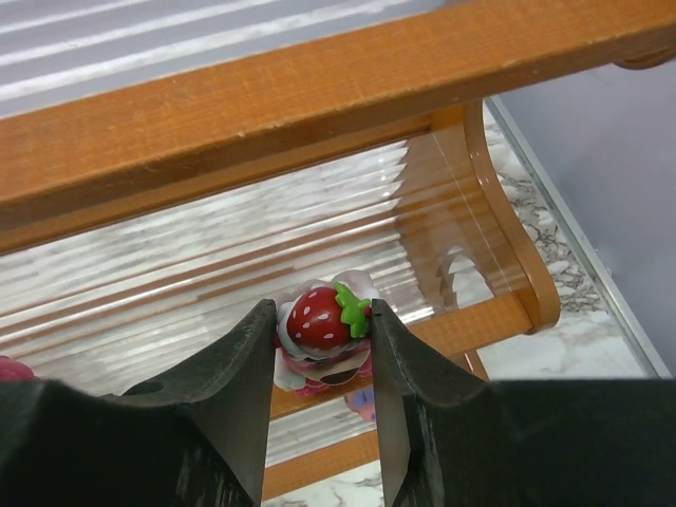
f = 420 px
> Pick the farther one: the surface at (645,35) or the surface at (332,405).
the surface at (332,405)
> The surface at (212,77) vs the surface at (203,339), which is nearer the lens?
the surface at (212,77)
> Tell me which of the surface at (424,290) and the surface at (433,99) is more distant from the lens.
the surface at (424,290)
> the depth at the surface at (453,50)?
3.3 inches
